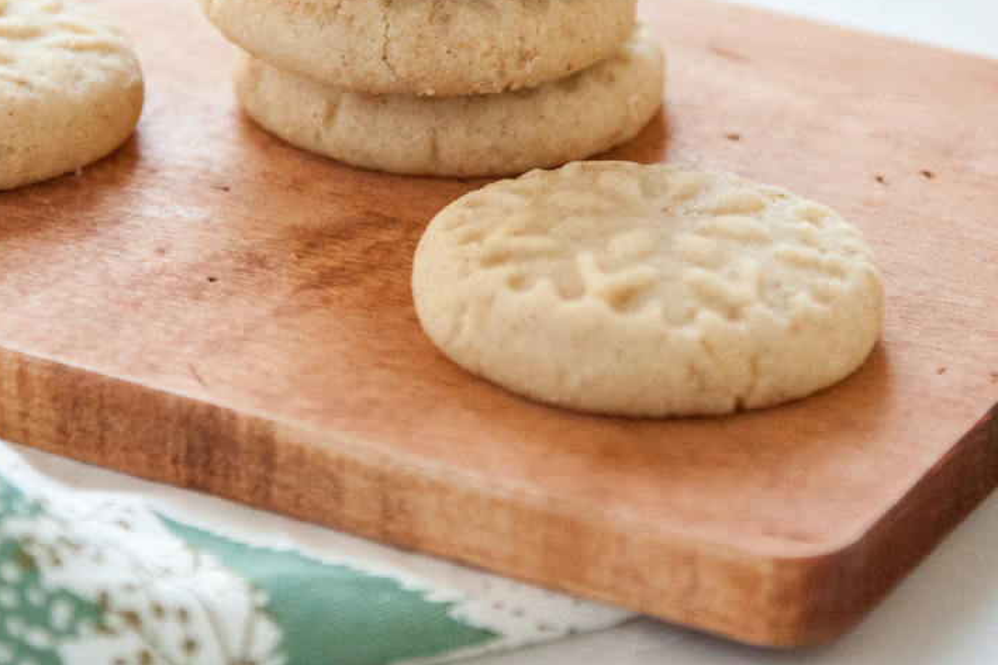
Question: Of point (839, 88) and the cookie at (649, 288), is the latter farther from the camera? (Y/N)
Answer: N

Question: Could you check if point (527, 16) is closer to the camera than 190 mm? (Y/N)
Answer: N

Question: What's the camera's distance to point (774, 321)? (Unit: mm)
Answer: The camera is 362 mm from point (774, 321).

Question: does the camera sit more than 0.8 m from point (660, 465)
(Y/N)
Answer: N

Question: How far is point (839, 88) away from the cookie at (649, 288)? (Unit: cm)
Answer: The distance is about 9.9 cm.

